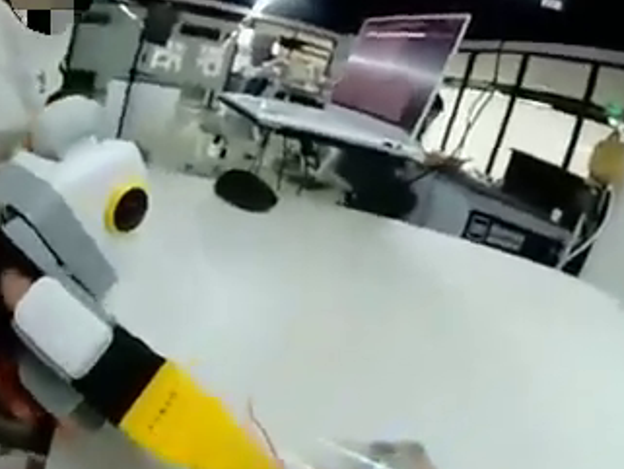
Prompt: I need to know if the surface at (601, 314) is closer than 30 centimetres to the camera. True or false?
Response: false

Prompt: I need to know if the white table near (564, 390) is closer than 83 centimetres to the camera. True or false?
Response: true

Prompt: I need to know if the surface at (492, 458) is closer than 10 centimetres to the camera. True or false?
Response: false

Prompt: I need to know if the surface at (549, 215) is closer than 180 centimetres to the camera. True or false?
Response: false

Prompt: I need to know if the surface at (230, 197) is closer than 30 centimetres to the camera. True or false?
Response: false

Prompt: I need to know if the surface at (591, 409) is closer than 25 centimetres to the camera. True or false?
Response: false

